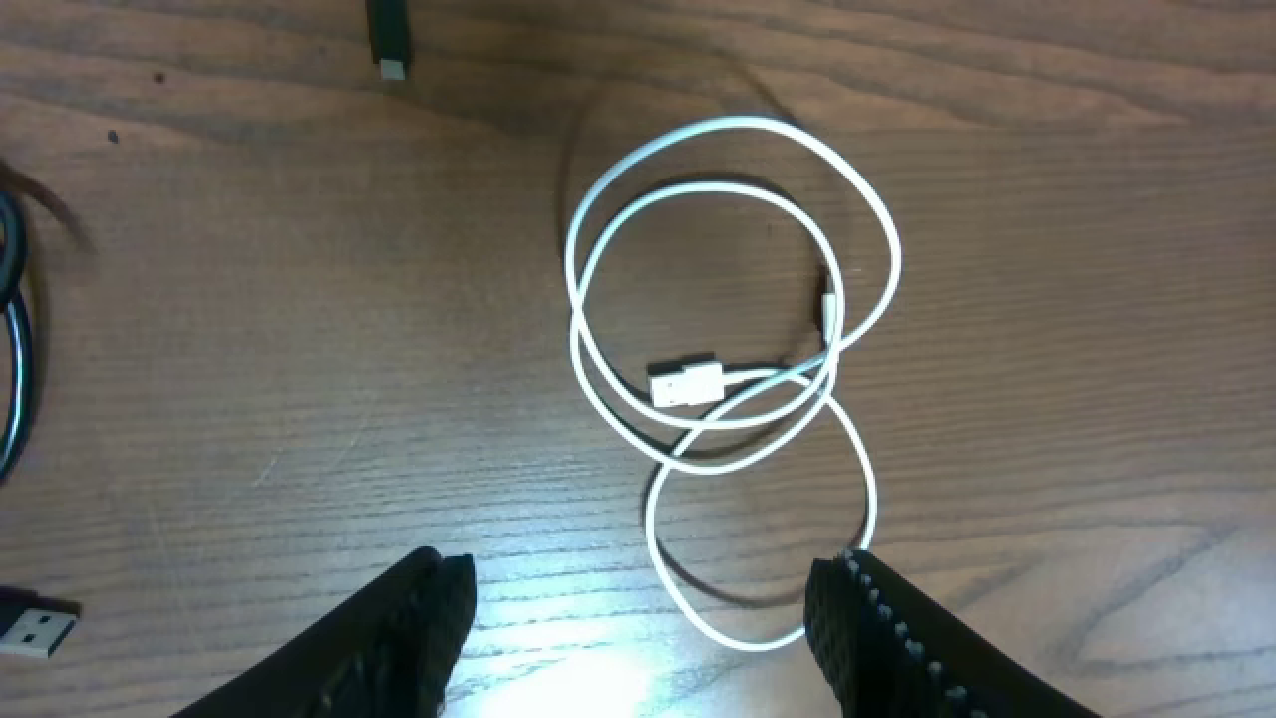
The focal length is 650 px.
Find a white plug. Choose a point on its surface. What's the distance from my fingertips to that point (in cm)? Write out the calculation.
Where the fingertips would meet: pixel (636, 589), depth ~ 9.5 cm
White plug: pixel (688, 387), depth ~ 22.8 cm
Forward = object depth - fingertip depth = 22.8 - 9.5 = 13.3 cm
Right of the fingertips ~ 1.7 cm
Down from the fingertips ~ -2.4 cm
Distance = sqrt(forward**2 + right**2 + down**2) = sqrt(13.3**2 + 1.7**2 + (-2.4)**2) = 13.6 cm
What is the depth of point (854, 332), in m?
0.243
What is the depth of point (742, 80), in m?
0.231
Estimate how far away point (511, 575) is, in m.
0.223
